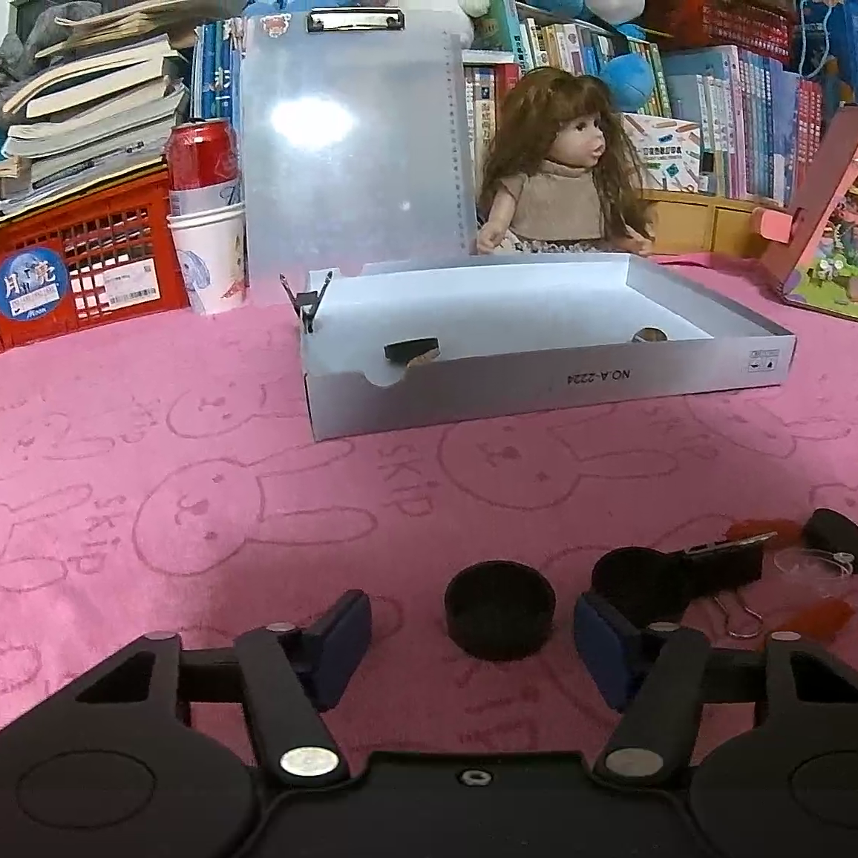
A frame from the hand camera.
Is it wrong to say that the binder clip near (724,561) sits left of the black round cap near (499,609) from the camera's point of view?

yes

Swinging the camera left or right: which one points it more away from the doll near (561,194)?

left

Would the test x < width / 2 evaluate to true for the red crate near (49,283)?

yes

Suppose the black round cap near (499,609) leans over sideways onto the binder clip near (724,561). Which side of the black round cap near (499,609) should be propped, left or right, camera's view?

right

